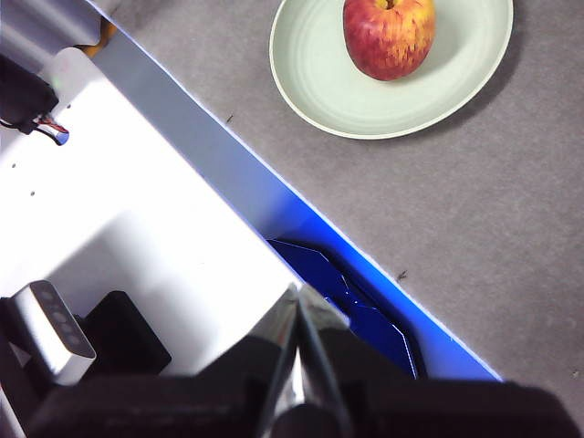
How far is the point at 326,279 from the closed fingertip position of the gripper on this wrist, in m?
0.890

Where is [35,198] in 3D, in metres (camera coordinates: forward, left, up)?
(0.443, 0.283, 0.020)

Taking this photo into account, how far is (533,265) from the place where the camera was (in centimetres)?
29.3

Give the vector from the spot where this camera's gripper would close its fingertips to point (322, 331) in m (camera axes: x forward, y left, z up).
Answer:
(-0.035, -0.006, -0.002)

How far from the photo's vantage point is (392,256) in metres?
0.324

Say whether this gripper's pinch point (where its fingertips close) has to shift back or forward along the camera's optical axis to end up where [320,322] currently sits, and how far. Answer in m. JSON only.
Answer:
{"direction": "back", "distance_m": 0.029}

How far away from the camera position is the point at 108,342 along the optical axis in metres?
0.353

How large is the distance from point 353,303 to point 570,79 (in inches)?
28.22

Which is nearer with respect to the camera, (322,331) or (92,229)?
(322,331)

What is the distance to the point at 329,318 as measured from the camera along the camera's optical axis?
10.7cm

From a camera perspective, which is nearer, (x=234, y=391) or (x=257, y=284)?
(x=234, y=391)

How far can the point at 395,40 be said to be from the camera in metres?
0.297

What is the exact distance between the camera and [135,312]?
1.193 ft

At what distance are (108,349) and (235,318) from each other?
11.2 centimetres

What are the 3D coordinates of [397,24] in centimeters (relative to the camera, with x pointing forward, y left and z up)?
(29.0, -6.9, 13.6)

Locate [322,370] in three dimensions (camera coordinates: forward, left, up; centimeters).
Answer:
(8.8, -0.5, -3.3)

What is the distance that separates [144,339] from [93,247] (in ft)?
0.381

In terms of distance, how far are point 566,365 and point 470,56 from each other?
0.241m

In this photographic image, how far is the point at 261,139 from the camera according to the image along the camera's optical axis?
15.07 inches

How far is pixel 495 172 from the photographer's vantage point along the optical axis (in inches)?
12.42

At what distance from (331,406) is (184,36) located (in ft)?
1.451

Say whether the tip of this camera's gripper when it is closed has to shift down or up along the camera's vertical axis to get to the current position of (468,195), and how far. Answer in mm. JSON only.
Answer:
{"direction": "up", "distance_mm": 43}

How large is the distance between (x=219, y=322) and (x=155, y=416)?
1.005 ft

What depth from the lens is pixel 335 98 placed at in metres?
0.369

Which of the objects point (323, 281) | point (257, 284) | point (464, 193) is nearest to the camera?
point (464, 193)

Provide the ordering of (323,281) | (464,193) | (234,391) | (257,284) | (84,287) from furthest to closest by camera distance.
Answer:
(323,281), (84,287), (257,284), (464,193), (234,391)

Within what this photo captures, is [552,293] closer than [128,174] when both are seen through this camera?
Yes
